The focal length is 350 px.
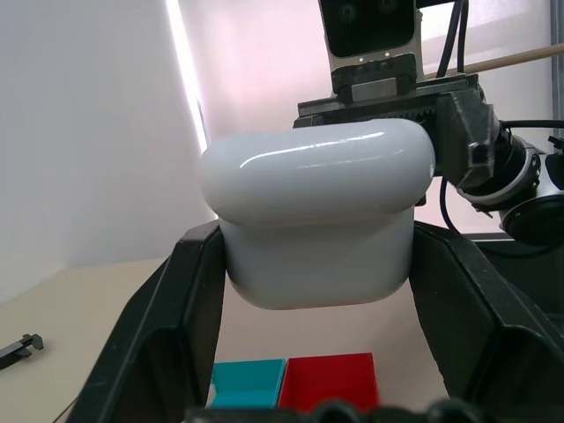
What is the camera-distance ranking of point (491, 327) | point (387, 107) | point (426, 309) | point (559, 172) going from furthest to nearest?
1. point (559, 172)
2. point (387, 107)
3. point (426, 309)
4. point (491, 327)

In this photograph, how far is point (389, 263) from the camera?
0.087m

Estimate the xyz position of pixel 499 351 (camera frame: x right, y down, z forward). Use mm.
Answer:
(38, 24, 60)

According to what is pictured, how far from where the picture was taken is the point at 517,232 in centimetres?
27.8

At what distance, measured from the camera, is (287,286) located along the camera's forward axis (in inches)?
3.63

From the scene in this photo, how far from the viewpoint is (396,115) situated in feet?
0.473

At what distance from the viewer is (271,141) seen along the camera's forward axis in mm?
77

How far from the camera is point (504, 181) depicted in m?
0.267

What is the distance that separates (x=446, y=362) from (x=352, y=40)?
5.19 inches

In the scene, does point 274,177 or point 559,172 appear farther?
point 559,172

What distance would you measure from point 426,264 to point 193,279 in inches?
2.15

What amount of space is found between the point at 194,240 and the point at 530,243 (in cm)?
30.1

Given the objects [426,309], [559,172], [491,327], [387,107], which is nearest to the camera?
[491,327]

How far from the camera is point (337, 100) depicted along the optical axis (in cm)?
16.0

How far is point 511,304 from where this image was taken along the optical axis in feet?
0.199

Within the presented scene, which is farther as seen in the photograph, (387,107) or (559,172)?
(559,172)

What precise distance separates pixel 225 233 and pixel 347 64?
106mm

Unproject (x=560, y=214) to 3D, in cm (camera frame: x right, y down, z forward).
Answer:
(21.2, 0.0, 26.0)

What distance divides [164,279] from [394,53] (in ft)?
0.445

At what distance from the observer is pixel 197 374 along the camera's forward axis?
0.220ft

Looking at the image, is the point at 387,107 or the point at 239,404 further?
the point at 239,404

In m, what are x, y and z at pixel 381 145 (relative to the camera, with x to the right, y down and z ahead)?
(0.021, -0.015, 0.074)
